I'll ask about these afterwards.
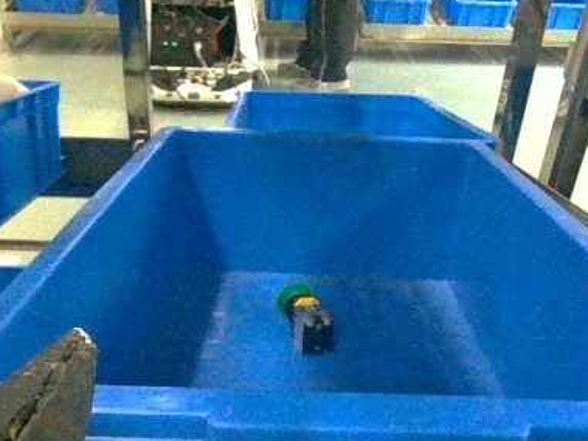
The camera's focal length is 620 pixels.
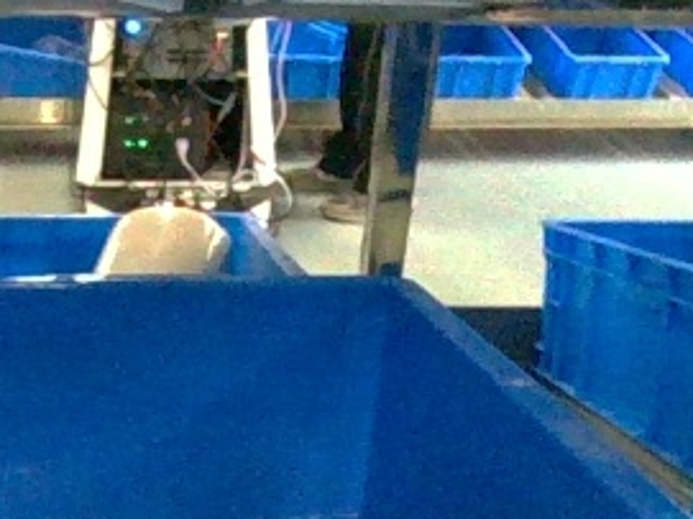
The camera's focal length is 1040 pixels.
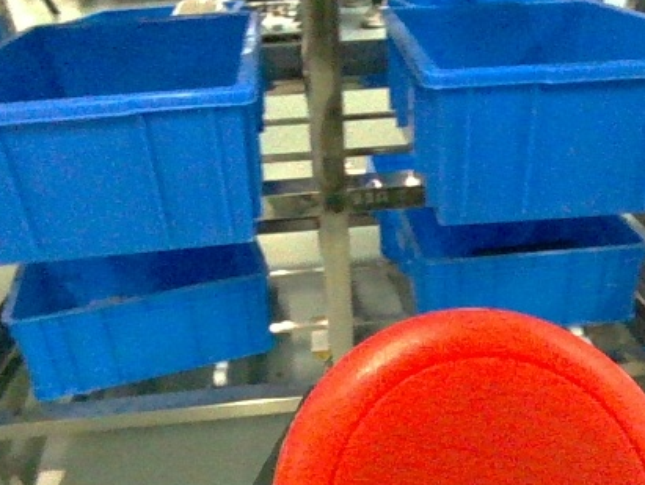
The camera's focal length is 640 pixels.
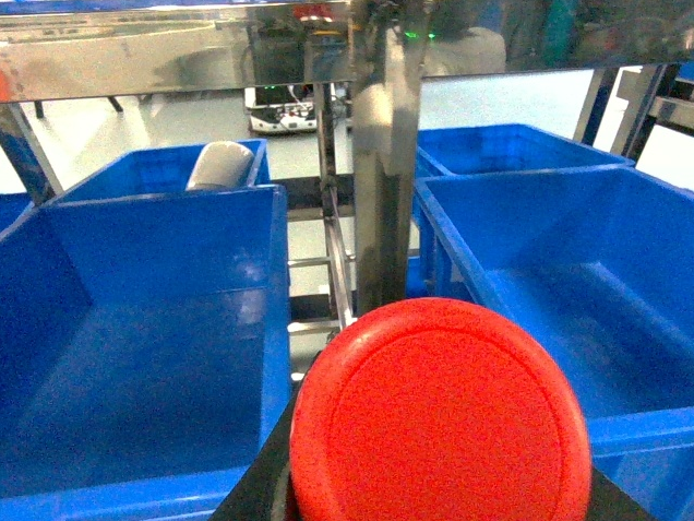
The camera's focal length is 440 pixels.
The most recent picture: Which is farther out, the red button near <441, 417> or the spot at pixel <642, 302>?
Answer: The spot at pixel <642, 302>
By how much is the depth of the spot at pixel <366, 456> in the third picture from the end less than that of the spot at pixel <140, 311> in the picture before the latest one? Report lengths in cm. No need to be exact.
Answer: 37 centimeters
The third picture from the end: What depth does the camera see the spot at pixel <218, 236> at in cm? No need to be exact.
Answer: About 103 centimeters
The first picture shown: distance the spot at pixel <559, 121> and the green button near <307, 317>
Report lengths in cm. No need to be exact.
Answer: About 73 centimeters
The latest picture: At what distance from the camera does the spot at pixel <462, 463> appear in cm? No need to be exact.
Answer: About 6 centimeters
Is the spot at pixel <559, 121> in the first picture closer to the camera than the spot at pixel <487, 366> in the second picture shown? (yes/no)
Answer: No
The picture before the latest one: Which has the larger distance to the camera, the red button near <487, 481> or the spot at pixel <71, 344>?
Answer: The spot at pixel <71, 344>
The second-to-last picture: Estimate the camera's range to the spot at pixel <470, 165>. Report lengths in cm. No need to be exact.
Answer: About 66 centimeters
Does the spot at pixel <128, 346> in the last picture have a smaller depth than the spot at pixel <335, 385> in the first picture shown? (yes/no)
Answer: No
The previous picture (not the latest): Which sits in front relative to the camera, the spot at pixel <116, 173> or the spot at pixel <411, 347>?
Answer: The spot at pixel <411, 347>
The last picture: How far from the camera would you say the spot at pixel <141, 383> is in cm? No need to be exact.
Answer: About 56 centimeters
